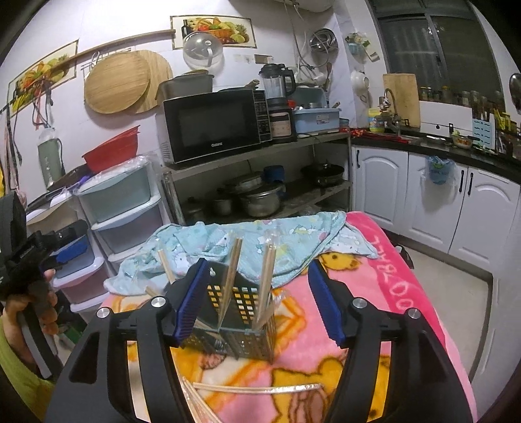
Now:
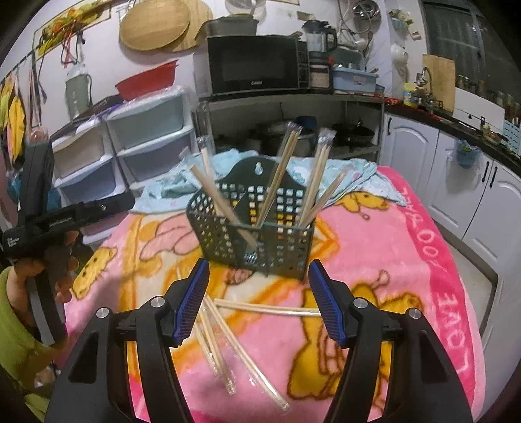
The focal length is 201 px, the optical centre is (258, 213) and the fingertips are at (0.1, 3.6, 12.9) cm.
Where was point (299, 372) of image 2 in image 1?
out of view
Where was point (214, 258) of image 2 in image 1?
[188, 345]
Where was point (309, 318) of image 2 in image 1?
[279, 395]
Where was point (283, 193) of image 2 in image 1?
[238, 291]
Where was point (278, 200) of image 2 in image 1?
[236, 296]
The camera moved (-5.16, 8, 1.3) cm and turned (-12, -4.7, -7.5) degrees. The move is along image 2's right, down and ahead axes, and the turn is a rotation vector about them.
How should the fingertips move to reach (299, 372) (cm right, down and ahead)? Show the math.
In image 1: out of view, so can't triangulate
Estimated depth ≈ 17.7 cm
Right of the camera ≈ 4.8 cm
Down from the camera ≈ 18.6 cm
Offset = (right, down, depth) - fingertips = (4.8, 18.6, 17.7) - (0.1, 3.6, 12.9) = (4.7, 15.0, 4.8) cm
Between the fingers? no
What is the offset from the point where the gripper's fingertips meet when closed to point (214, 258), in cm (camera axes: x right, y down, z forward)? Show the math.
In image 1: (188, 345)
Lens distortion: too large to triangulate
Estimated depth ≈ 32.6 cm
Right of the camera ≈ -7.4 cm
Down from the camera ≈ 7.5 cm
Offset = (right, down, depth) - fingertips = (-7.4, 7.5, 32.6) - (0.1, 3.6, 12.9) = (-7.5, 3.9, 19.7) cm
Between the fingers? no
